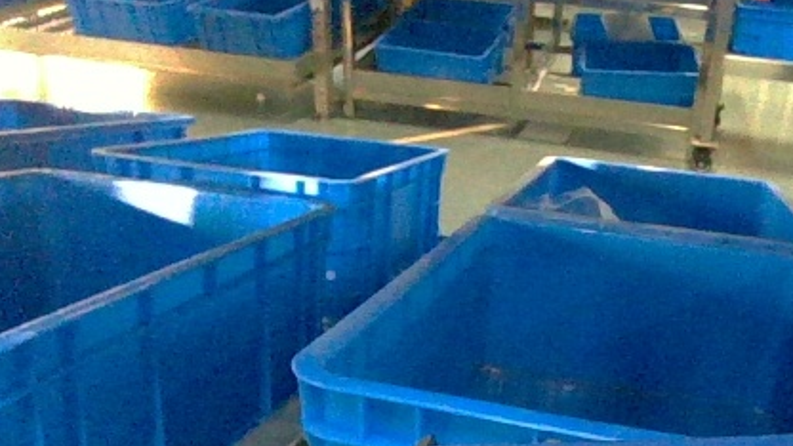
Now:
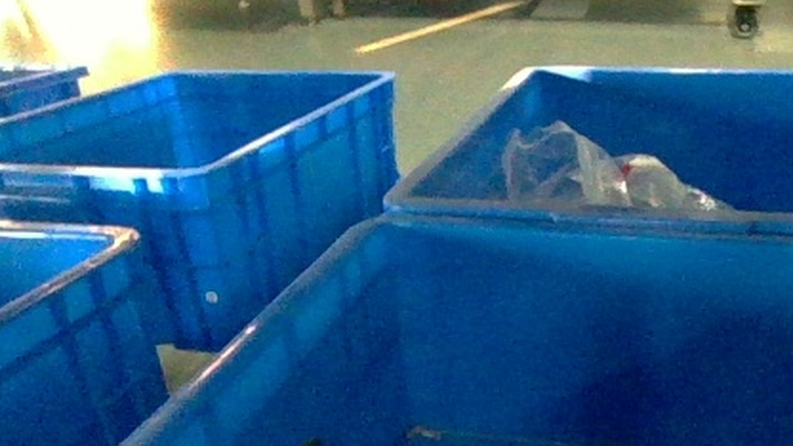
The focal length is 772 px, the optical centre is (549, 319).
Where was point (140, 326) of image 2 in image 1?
[319, 266]
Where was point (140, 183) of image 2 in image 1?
[299, 186]
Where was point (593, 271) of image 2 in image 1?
[623, 259]
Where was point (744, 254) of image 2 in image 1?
[718, 255]
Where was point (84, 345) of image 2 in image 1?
[299, 264]
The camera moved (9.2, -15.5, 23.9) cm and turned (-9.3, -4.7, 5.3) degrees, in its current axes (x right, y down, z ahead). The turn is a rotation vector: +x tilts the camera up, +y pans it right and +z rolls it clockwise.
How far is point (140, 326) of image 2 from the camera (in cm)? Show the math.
Match in image 1: (319, 266)
Lens distortion: small
Corrected for the turn = (319, 266) rotated by (9.3, 4.7, -5.3) degrees = (373, 159)
Shift in x = 373 − 140 = 233 px
Pixels from centre = 373 − 549 = -176 px
Depth = (focal length × move right − pixels from centre × move ahead) ÷ shift = (772 × 9.2 − (-176) × 23.9) ÷ 233 = (7102.4 − (-4206.4)) ÷ 233 = 11308.8 ÷ 233 = 48.5 cm
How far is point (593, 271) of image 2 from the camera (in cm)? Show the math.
Match in image 1: (623, 259)
Lens distortion: small
Corrected for the turn = (623, 259) rotated by (9.3, 4.7, -5.3) degrees = (678, 119)
Shift in y = 119 − 271 = -152 px
Pixels from centre = 119 − 319 = -200 px
Depth = (focal length × move down − pixels from centre × move ahead) ÷ shift = (772 × (-15.5) − (-200) × 23.9) ÷ (-152) = (-11966 − (-4780)) ÷ (-152) = -7186 ÷ (-152) = 47.3 cm
